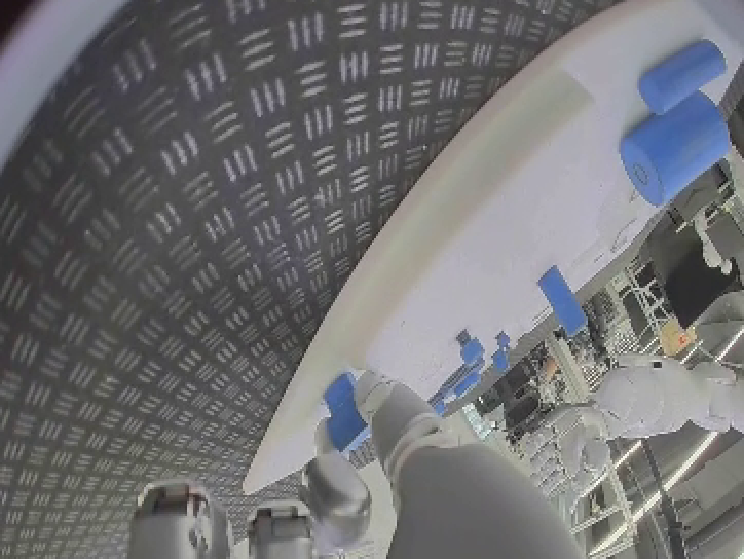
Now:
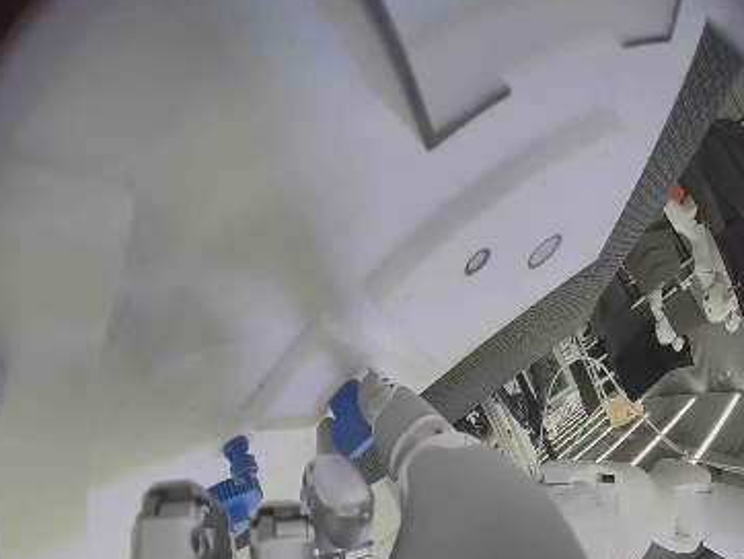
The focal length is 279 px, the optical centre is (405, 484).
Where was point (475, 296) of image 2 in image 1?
[591, 267]
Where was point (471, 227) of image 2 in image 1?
[602, 249]
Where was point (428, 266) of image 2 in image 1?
[587, 262]
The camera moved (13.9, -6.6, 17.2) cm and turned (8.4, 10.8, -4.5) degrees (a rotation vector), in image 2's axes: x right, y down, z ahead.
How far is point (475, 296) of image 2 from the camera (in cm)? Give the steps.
In image 1: (591, 267)
Lens distortion: too large to triangulate
Depth by eye ≈ 13.1 cm
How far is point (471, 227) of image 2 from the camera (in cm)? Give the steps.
In image 1: (602, 249)
Lens distortion: too large to triangulate
Depth by eye ≈ 7.9 cm
